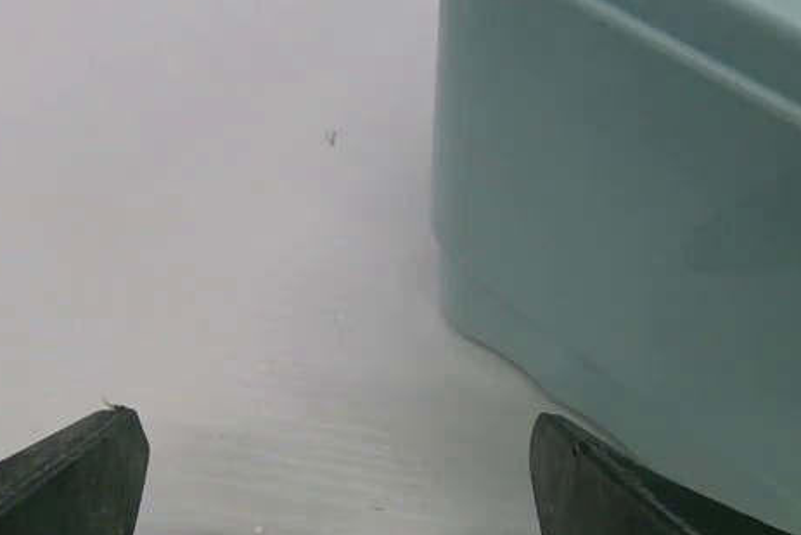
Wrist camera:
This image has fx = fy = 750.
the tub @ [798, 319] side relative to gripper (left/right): Right
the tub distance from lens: 12.6 cm
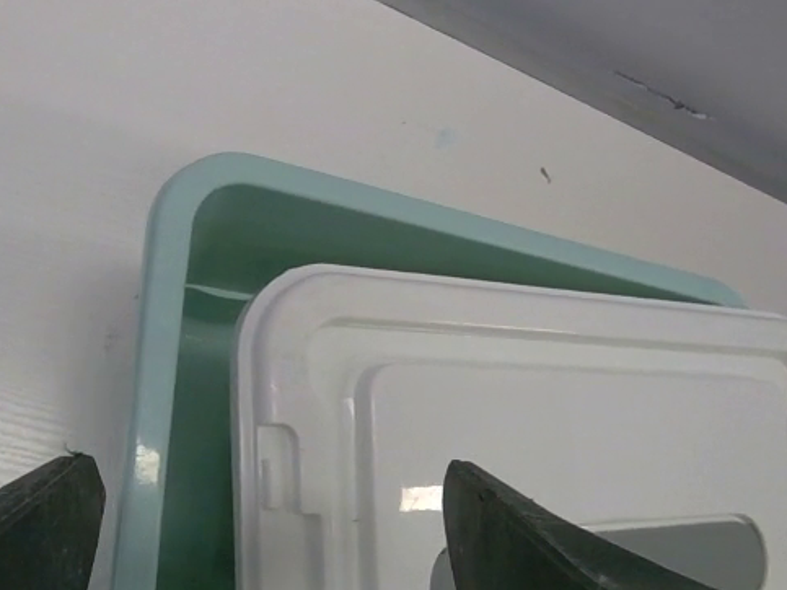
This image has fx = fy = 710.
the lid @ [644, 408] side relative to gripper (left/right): Right
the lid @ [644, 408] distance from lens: 28.9 cm
